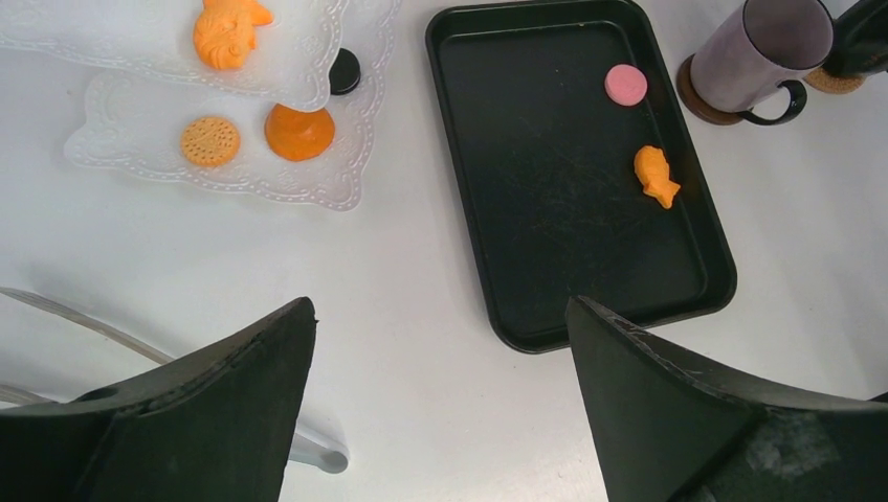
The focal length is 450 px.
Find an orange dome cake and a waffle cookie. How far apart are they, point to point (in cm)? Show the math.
Orange dome cake: at (298, 131), depth ≈ 39.5 cm
Waffle cookie: at (208, 139), depth ≈ 39.3 cm
Offset across the image ≈ 7.9 cm
Depth offset = 39.5 - 39.3 = 0.2 cm
Total distance = √(offset across the image² + depth offset²) = √(7.9² + 0.2²) = 7.9 cm
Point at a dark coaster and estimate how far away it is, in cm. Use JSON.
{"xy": [700, 105], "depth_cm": 47.4}
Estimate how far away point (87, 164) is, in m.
0.380
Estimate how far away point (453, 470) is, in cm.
36.8
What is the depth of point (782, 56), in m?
0.441
